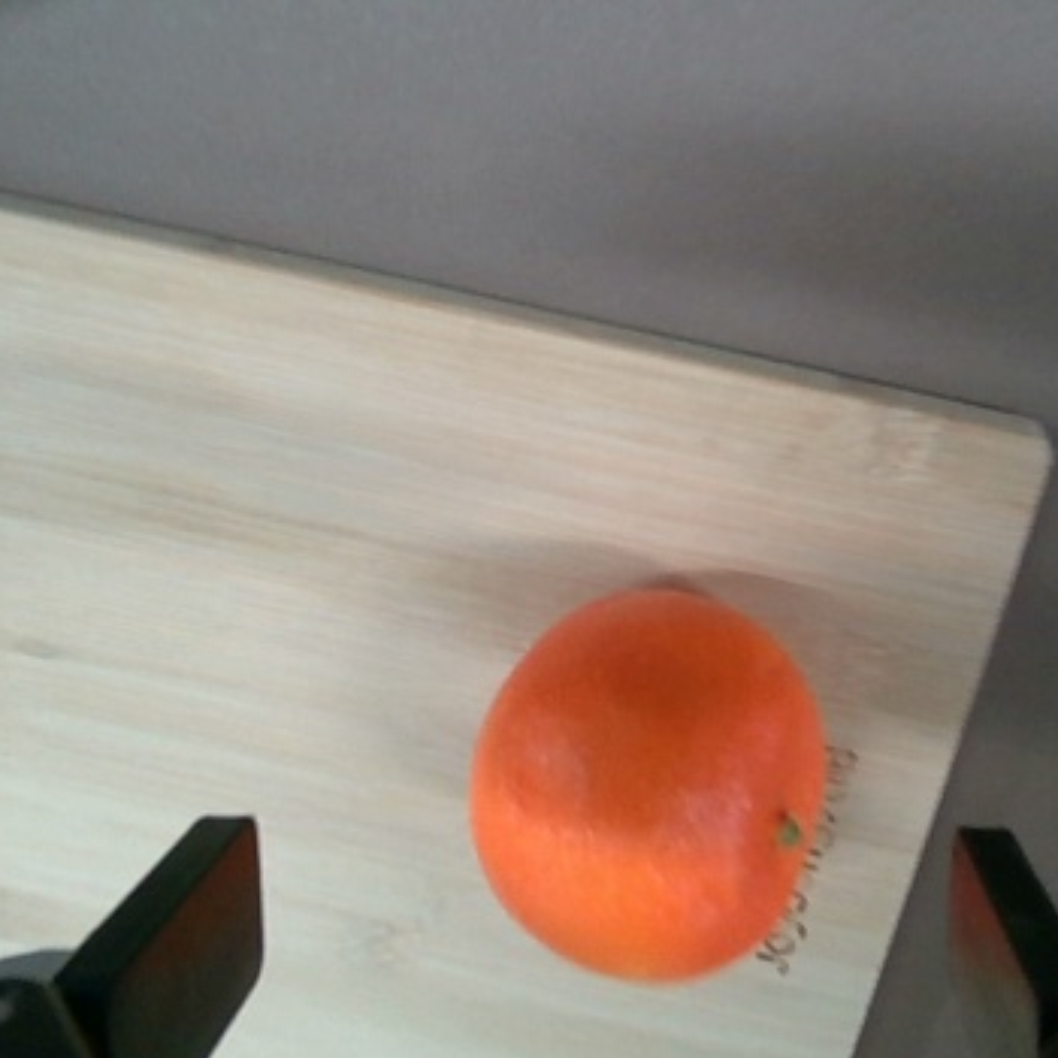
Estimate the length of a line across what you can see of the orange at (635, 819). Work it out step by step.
Real span ≈ 7.4 cm
Opposite edges: (577, 962), (725, 601)
Span in pixels = √((725 - 577)² + (962 - 601)²) = 390 px
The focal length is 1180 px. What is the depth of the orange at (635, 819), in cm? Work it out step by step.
Depth = focal length × real span / span in pixels = 1180 × 7.4 / 390 = 22.4 cm
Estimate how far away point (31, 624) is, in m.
0.284
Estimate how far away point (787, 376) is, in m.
0.252
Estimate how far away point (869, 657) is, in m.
0.268
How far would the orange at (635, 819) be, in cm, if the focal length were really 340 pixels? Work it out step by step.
Depth = focal length × real span / span in pixels = 340 × 7.4 / 390 = 6.5 cm
